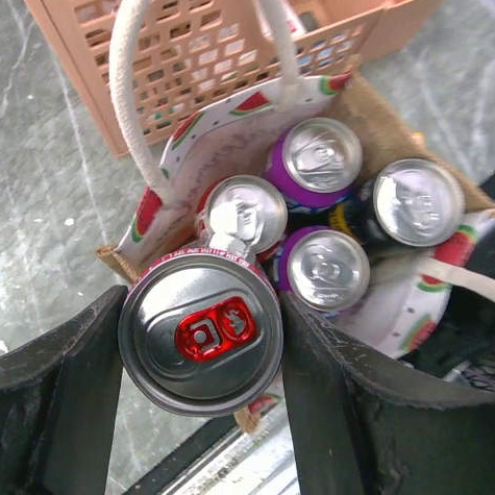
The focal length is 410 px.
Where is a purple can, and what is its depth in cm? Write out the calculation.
Position in the image: (316, 158)
Edge pixels: (280, 190), (354, 134)
Span in pixels = √((354 − 280)² + (190 − 134)²) = 93 px
Actual span ≈ 6.4 cm
Depth = focal length × actual span / span in pixels = 410 × 6.4 / 93 = 28.2 cm
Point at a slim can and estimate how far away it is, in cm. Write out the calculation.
Position in the image: (411, 205)
Edge pixels: (334, 206), (464, 200)
Span in pixels = √((464 − 334)² + (206 − 200)²) = 130 px
Actual span ≈ 8.3 cm
Depth = focal length × actual span / span in pixels = 410 × 8.3 / 130 = 26.2 cm
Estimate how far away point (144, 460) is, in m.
0.36
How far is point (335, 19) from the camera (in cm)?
40.7
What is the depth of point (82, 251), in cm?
37.9
